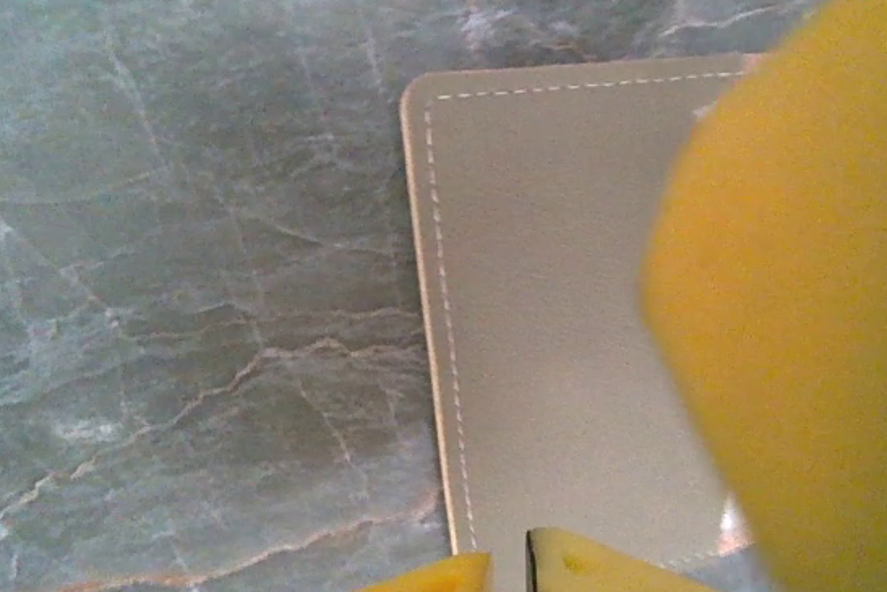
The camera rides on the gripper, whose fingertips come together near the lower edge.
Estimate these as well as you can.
The lateral shift required before the jaws line up with the tan card holder @ [539, 164] is 0.2 inches right.
Only counting the approach direction, the tan card holder @ [539, 164] is forward of the fingertip plane by 1.5 inches.
